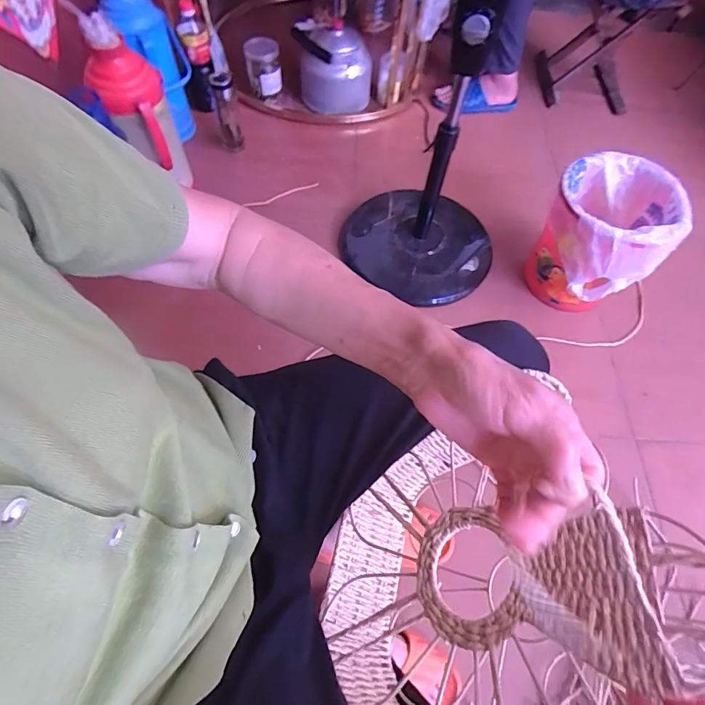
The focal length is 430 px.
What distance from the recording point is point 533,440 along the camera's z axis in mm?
251

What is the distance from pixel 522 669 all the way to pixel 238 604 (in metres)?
0.572

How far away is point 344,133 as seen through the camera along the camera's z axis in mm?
1261

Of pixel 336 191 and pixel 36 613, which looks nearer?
pixel 36 613

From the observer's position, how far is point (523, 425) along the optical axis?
0.821ft

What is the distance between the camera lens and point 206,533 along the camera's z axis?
12.60 inches

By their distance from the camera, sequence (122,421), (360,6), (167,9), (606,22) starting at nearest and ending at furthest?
1. (122,421)
2. (167,9)
3. (606,22)
4. (360,6)

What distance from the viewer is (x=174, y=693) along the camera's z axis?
12.46 inches

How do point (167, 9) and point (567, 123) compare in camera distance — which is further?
point (567, 123)

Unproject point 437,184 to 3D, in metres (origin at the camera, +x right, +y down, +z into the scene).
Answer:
(0.177, -0.350, 0.904)

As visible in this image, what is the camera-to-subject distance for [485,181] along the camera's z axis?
1212 mm

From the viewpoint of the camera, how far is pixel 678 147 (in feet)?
4.172

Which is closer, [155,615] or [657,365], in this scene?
[155,615]

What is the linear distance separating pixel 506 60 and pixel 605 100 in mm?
397

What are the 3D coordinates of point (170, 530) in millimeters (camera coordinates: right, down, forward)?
(-123, 121, 293)

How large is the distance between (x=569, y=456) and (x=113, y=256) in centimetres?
29.3

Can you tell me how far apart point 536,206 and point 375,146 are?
47.5 cm

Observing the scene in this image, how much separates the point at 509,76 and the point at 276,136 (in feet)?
2.336

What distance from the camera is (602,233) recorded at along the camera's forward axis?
0.791m

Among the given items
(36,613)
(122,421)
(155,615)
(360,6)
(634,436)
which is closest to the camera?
(36,613)

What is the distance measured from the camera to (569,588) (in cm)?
32.0

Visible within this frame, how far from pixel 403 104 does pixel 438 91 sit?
5.33 inches

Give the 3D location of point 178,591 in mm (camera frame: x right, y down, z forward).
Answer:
(-118, 162, 293)
